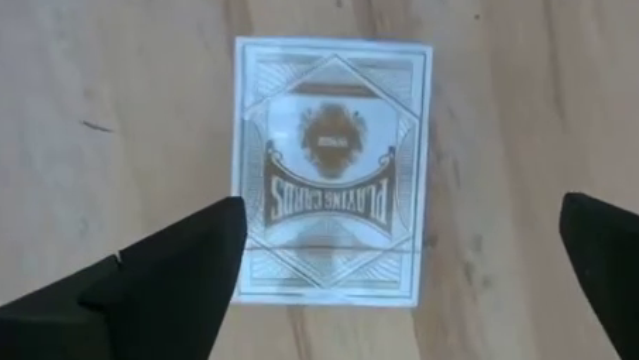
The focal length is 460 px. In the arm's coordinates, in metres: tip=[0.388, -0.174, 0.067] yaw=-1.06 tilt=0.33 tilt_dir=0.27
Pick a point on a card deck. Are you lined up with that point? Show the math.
Card deck: pixel (330, 170)
Going straight down, the gripper lands at: (377, 183)
Error right in the picture: about -0.016 m
Error up in the picture: about 0.004 m
Picture right, in the arm's axes = (cos(yaw), sin(yaw)) = (cos(-1.06), sin(-1.06)) = (0.489, -0.872)
Picture up, in the arm's axes = (-sin(yaw), cos(yaw)) = (0.872, 0.489)
Move = error right * picture right + error up * picture up = -0.016 * (0.489, -0.872) + 0.004 * (0.872, 0.489) = (-0.004, 0.016) m
Target = tip + move = (0.388, -0.174) + (-0.004, 0.016) = (0.384, -0.158) m
Length of the move = sqrt((-0.004)^2 + 0.016^2) = 0.016 m
Lined up (within 0.02 m)? 0.016 < 0.02, so yes
